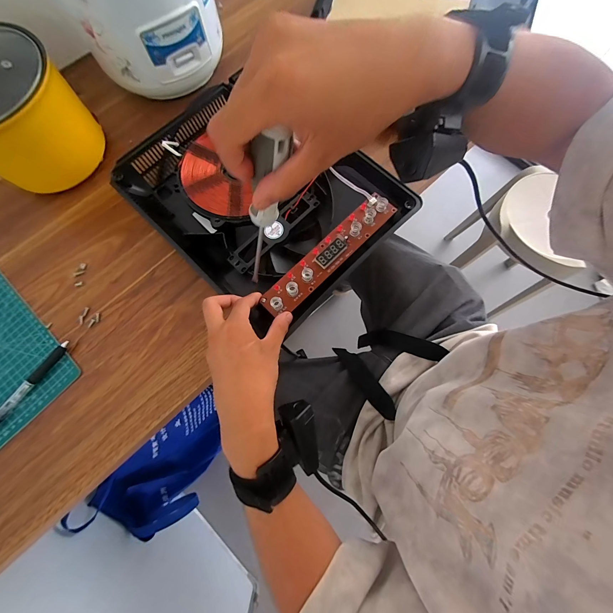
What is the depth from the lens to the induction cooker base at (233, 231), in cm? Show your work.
Edge pixels: (184, 109), (347, 276)
True span across the line of sight ≈ 32.4 cm
Apparent span = √((347 − 184)² + (276 − 109)²) = 233 px
Focal length ≈ 280 px
Depth = focal length × true span / apparent span = 280 × 32.4 / 233 = 38.9 cm
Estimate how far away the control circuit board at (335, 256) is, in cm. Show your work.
Edge pixels: (268, 311), (387, 200)
True span across the line of sight ≈ 19.9 cm
Apparent span = √((387 − 268)² + (311 − 200)²) = 163 px
Depth = focal length × true span / apparent span = 280 × 19.9 / 163 = 34.2 cm
